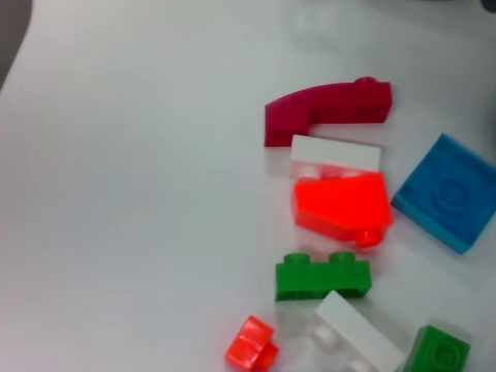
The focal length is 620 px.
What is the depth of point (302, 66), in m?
0.247
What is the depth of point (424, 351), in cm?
20.3
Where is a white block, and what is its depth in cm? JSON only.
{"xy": [358, 336], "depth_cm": 19.9}
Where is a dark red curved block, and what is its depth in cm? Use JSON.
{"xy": [326, 109], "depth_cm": 22.8}
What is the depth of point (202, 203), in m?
0.224
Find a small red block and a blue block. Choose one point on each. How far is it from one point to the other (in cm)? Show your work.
Small red block: at (251, 346), depth ≈ 19.6 cm
Blue block: at (454, 191), depth ≈ 22.3 cm
Offset in the image plane ≈ 8.6 cm
Depth offset = 22.3 - 19.6 = 2.7 cm
Straight-line distance = sqrt(offset in the image plane^2 + depth offset^2) = sqrt(8.6^2 + 2.7^2) = 9.0 cm
